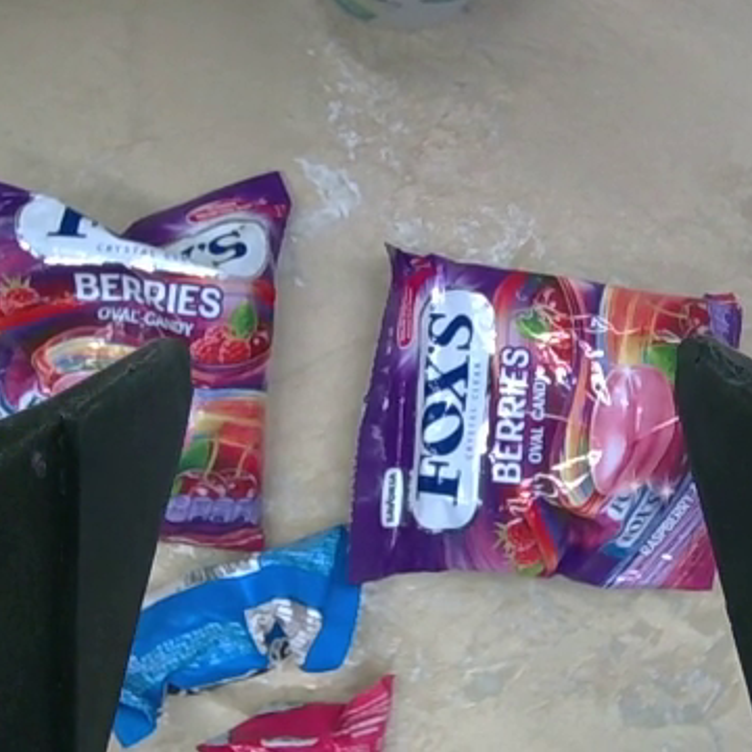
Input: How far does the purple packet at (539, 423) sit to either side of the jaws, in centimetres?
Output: 4.1 cm to the right.
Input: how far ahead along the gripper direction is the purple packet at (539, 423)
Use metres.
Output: 0.071 m.
